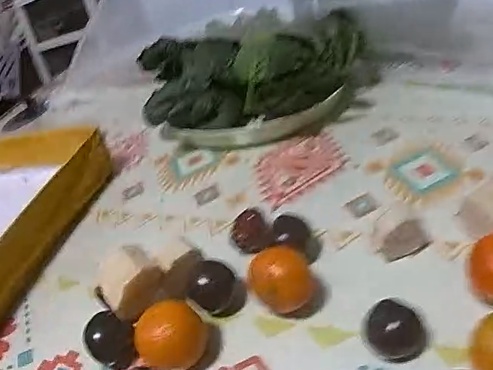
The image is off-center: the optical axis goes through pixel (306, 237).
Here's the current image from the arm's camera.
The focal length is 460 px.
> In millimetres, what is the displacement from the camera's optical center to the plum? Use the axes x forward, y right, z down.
(197, 40, 33)
